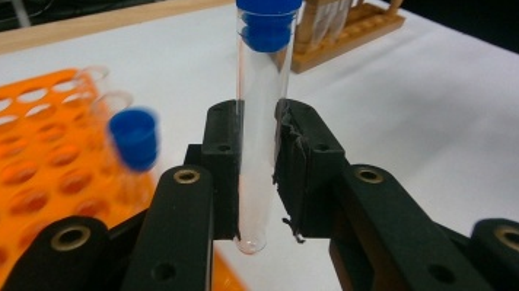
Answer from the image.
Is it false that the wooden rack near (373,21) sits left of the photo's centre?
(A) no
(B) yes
(B) yes
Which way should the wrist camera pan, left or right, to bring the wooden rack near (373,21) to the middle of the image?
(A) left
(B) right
(B) right
